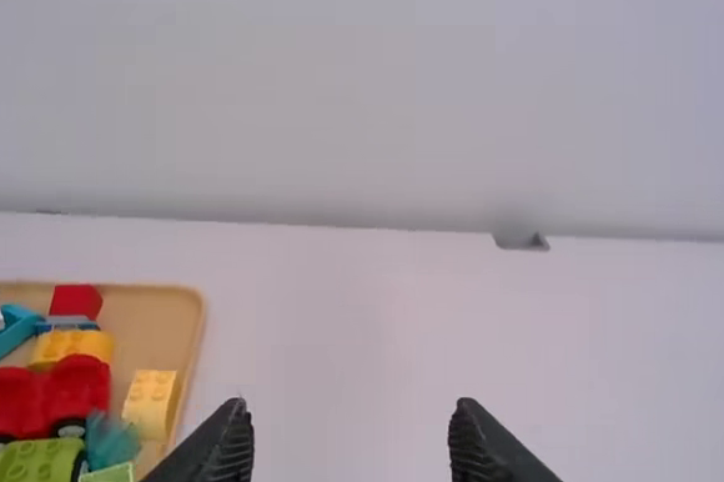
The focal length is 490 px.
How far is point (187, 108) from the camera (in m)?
0.52
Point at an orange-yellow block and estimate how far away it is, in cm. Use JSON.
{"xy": [73, 345], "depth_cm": 39.1}
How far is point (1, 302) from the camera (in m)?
0.45
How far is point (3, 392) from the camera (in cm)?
34.7
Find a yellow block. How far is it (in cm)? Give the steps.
Position in the image: (150, 401)
Endpoints: (142, 441), (155, 369)
Span in the image = sqrt((155 - 142)^2 + (441 - 369)^2) = 73 px
Actual span ≈ 5.3 cm
Distance = focal length * actual span / span in the image = 490 * 5.3 / 73 = 35.6 cm
